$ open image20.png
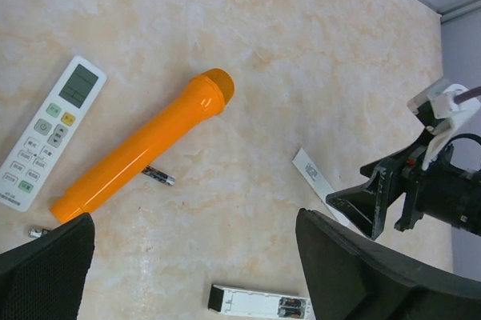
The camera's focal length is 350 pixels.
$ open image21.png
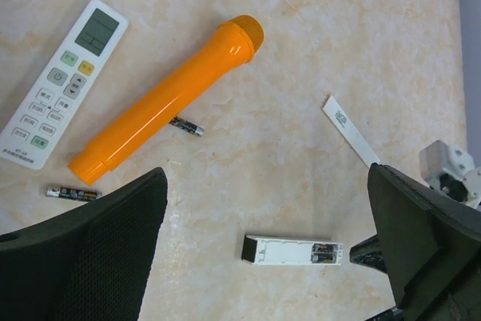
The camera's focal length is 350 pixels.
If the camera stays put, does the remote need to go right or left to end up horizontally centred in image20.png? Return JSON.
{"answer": "right"}

